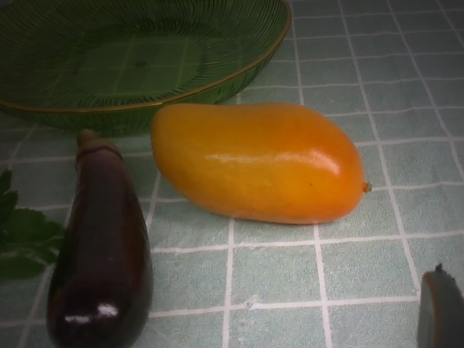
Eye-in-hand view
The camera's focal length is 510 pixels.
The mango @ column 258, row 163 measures 0.063 m across.
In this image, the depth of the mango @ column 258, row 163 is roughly 0.254 m.
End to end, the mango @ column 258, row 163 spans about 0.110 m.
